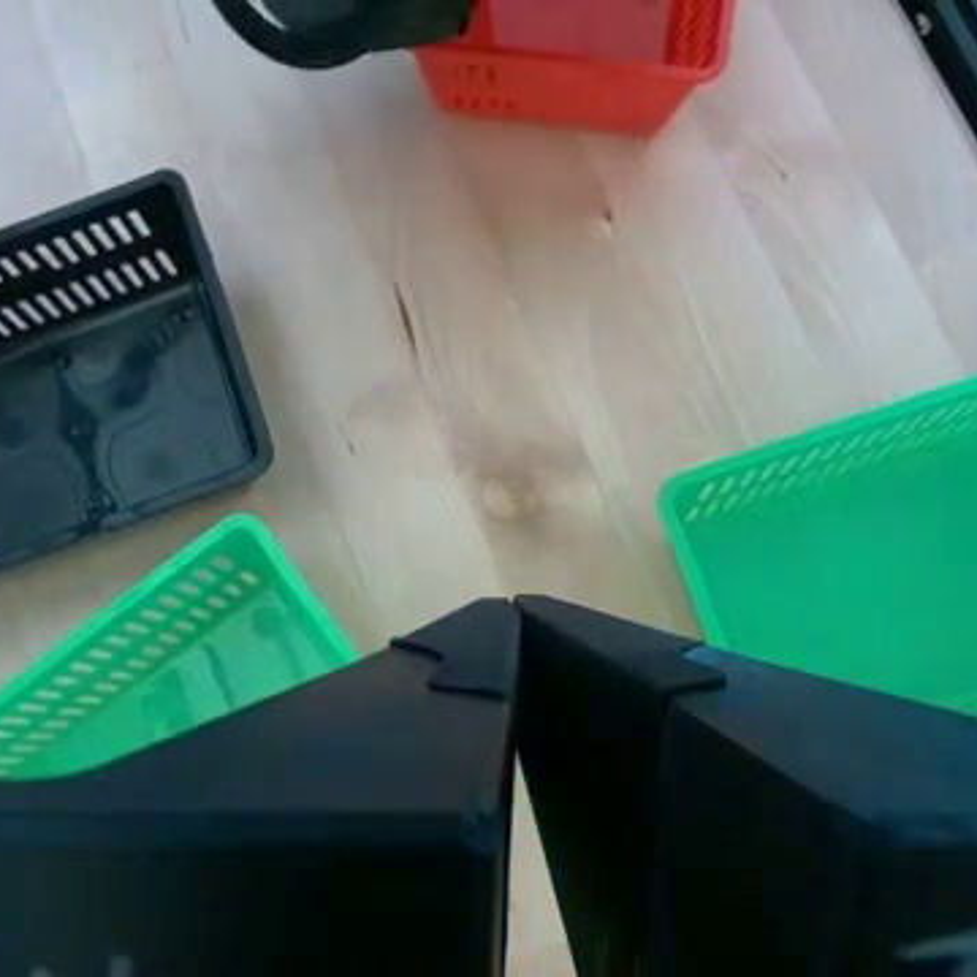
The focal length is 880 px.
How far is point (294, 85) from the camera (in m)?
0.33
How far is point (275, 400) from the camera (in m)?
0.31
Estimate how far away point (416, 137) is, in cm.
32.6
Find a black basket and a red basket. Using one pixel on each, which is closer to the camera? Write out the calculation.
Black basket: at (14, 381), depth ≈ 34.1 cm
Red basket: at (497, 82), depth ≈ 30.5 cm
Comparison: 30.5 < 34.1
Closer: red basket
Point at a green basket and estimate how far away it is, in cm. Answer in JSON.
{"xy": [962, 552], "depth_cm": 29.6}
